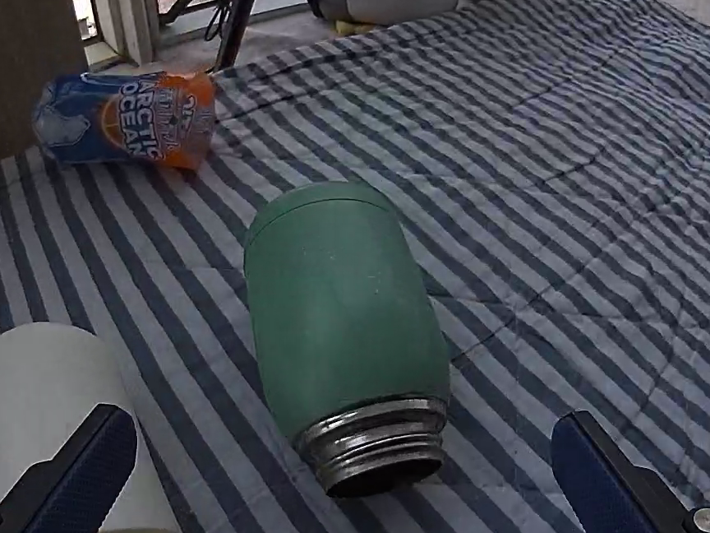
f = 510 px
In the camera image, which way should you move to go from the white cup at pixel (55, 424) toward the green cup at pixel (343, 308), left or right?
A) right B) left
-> A
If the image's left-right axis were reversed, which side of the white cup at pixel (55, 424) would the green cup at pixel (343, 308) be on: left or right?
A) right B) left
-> B
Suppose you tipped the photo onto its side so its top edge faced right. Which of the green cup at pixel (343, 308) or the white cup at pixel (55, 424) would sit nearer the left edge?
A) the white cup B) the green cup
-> A
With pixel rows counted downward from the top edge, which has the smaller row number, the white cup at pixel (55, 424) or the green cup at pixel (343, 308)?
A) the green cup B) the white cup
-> A
